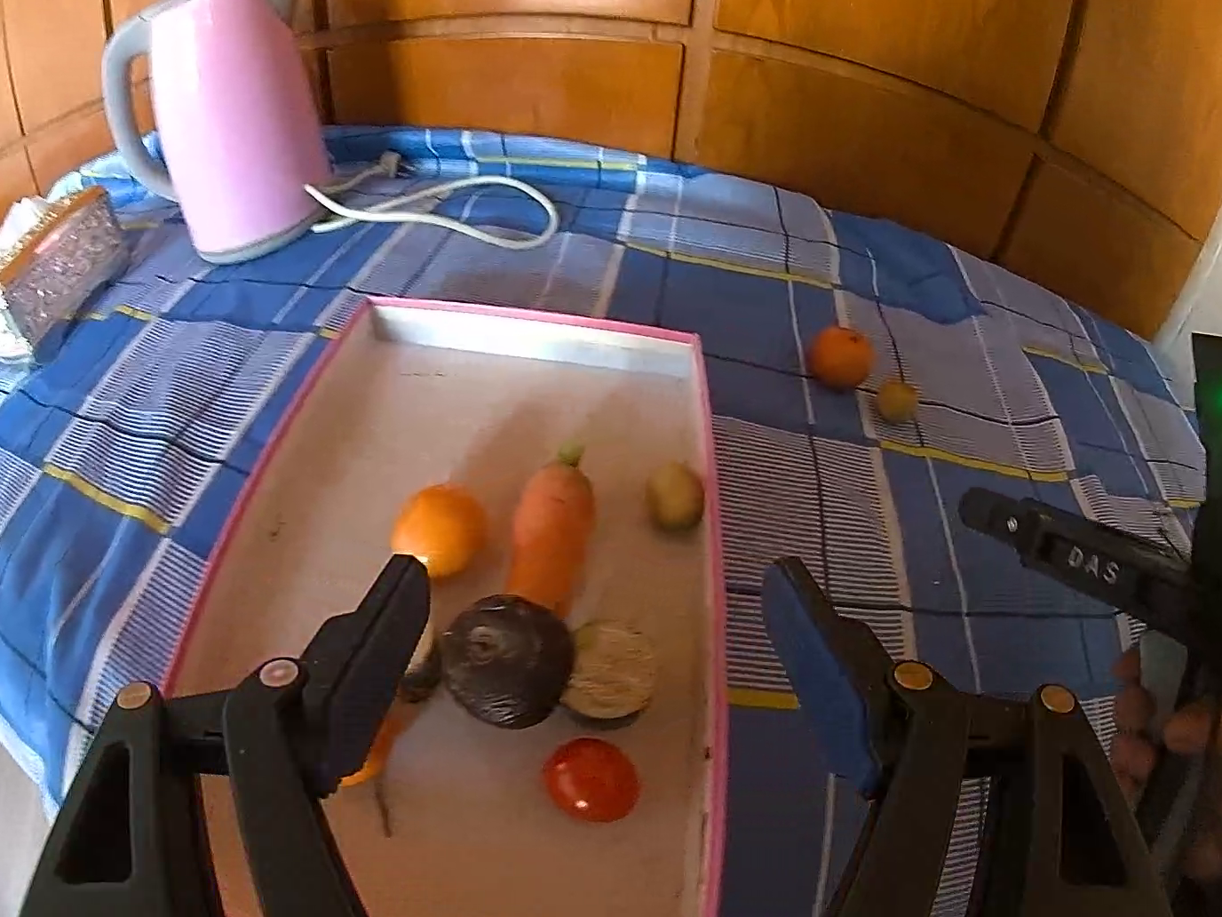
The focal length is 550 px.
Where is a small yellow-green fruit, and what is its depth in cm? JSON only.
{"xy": [675, 497], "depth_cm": 22.5}
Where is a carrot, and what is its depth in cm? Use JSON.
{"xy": [554, 532], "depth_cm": 19.9}
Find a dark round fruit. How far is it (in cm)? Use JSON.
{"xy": [506, 659], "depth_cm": 14.7}
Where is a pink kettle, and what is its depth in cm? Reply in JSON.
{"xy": [229, 115], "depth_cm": 30.2}
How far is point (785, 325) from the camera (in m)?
0.36
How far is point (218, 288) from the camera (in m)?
0.35
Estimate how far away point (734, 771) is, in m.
0.16
